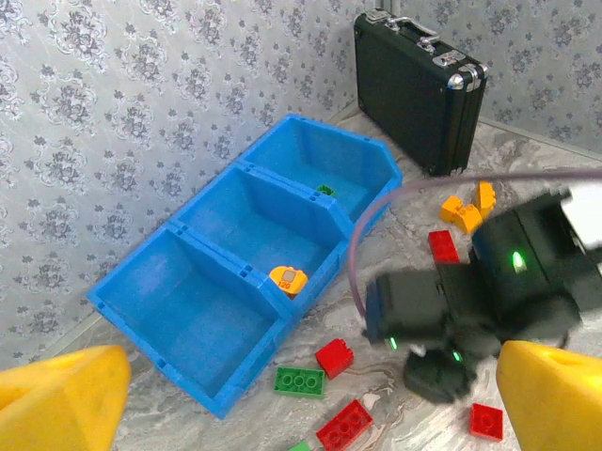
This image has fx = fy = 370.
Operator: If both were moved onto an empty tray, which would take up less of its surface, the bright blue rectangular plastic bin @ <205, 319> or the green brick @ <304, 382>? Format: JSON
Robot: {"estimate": "the green brick"}
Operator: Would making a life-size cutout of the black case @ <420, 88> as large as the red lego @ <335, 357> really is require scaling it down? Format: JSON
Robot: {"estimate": "yes"}
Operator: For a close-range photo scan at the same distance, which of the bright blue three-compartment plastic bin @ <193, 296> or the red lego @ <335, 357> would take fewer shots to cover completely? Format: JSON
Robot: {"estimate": "the red lego"}
